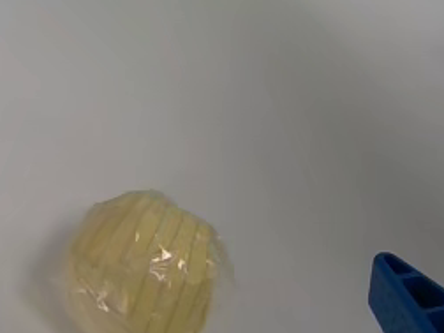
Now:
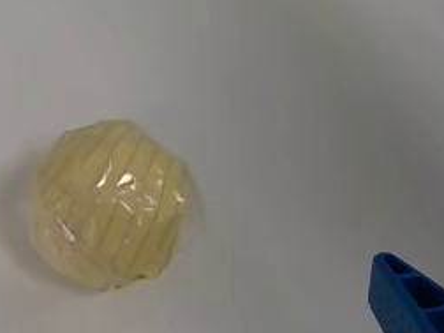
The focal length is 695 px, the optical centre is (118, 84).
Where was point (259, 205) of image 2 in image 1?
[285, 267]
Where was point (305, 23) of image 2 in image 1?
[321, 86]
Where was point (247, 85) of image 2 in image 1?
[268, 149]
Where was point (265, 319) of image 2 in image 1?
out of view
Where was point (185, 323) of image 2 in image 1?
out of view
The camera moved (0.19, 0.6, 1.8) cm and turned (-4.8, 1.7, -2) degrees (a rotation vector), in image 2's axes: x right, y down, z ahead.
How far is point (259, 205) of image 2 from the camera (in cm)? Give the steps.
In image 1: (285, 267)
Lens distortion: small
Without the rotation = (285, 267) rotated by (4.8, -1.7, 2) degrees = (255, 210)
Parallax in y = 210 - 205 = 5 px, too small to triangulate
Depth by eye ≈ 35.5 cm
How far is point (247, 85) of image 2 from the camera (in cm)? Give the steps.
In image 1: (268, 149)
Lens distortion: small
Without the rotation = (268, 149) rotated by (4.8, -1.7, 2) degrees = (245, 95)
Parallax in y = 95 - 85 = 10 px
Pixels from centre = 95 - 84 = 11 px
Depth = (focal length × move down - pixels from centre × move ahead) / parallax = (695 × 0.6 - 11 × 1.8) / 10 = (417 - 19.8) / 10 = 397.2 / 10 = 39.7 cm
